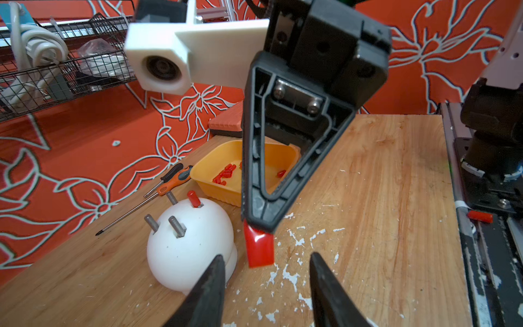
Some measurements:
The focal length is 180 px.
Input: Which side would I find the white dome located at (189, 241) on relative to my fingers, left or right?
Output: Left
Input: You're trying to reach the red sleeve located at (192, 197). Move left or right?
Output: Left
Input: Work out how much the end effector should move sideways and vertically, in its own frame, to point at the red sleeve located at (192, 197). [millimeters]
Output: Left: 97 mm, down: 69 mm
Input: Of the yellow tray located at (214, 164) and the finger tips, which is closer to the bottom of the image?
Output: The finger tips
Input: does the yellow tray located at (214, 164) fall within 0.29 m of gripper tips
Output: No
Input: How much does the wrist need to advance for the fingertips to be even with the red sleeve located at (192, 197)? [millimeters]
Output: 137 mm
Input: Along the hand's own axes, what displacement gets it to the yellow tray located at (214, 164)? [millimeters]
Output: Left: 136 mm, down: 153 mm, forward: 377 mm
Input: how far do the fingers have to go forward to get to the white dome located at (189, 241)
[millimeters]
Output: 95 mm
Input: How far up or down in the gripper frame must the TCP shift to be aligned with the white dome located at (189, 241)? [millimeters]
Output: Down: 98 mm
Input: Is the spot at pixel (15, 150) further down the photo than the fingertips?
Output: No
